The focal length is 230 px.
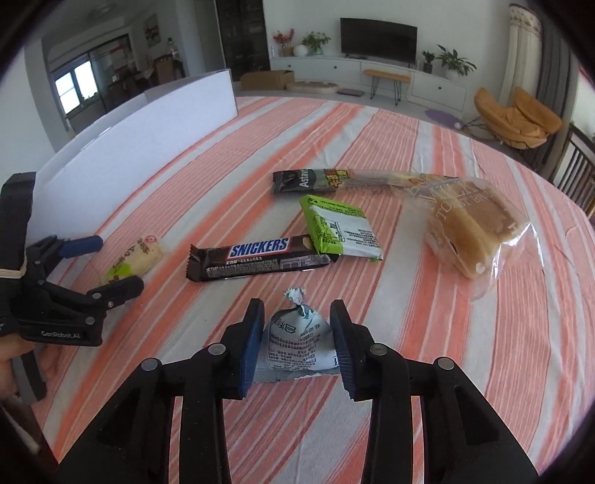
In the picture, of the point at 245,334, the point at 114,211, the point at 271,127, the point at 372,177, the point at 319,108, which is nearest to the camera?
the point at 245,334

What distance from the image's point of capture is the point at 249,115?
37.3 centimetres

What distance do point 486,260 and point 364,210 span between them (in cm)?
11.5

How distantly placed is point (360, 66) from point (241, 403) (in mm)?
2777

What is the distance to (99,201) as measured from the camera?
0.21 metres

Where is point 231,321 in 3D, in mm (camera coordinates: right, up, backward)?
(-41, -50, -142)

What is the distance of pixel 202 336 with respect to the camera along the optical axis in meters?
0.14

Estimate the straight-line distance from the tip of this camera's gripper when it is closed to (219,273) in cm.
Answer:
6.3

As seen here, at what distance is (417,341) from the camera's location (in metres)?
0.12

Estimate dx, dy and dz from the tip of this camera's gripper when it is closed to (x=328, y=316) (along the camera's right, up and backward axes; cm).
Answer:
(2.0, -0.8, -1.1)

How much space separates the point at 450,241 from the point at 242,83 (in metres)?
3.13

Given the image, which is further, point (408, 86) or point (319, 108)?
point (408, 86)

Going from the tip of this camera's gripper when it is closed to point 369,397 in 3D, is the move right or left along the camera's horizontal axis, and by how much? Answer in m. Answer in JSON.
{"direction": "right", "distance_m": 0.025}

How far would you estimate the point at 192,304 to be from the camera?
0.495 feet

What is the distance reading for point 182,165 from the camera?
0.916 ft

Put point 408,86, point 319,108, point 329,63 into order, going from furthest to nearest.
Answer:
point 329,63, point 408,86, point 319,108

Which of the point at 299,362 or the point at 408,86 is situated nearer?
the point at 299,362

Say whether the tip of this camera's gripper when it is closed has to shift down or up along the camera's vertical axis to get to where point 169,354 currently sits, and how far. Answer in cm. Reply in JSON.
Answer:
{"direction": "down", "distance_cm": 3.7}

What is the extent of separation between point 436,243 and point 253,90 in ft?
9.89

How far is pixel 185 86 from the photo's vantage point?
0.831 ft

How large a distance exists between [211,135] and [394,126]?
303mm

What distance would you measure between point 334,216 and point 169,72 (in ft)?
14.51

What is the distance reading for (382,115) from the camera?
346 millimetres

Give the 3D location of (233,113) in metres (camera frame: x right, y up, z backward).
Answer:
(-0.114, 0.247, -0.368)

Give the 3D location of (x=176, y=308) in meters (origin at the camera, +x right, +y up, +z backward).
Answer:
(-0.087, -0.046, -0.149)

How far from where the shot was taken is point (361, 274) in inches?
6.18
